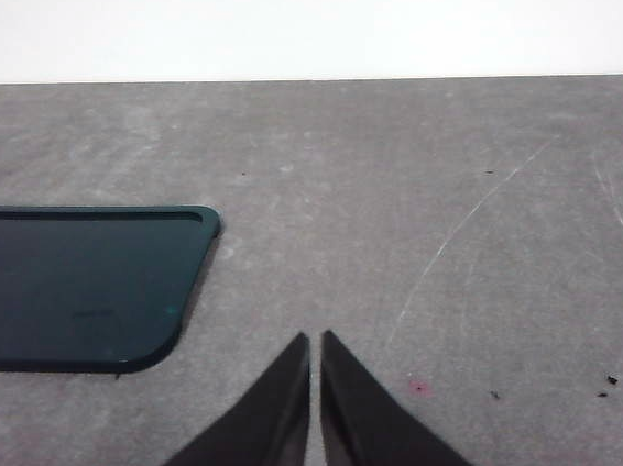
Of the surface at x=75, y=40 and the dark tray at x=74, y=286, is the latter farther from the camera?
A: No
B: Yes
A: No
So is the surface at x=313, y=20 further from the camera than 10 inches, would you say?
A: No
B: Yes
B: Yes
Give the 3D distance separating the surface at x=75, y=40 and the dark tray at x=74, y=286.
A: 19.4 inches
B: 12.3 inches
A: 19.4 inches
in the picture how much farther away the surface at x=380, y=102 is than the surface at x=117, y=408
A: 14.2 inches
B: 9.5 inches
A: 14.2 inches
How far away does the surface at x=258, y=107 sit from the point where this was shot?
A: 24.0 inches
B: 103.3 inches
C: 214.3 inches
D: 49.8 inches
A: 24.0 inches
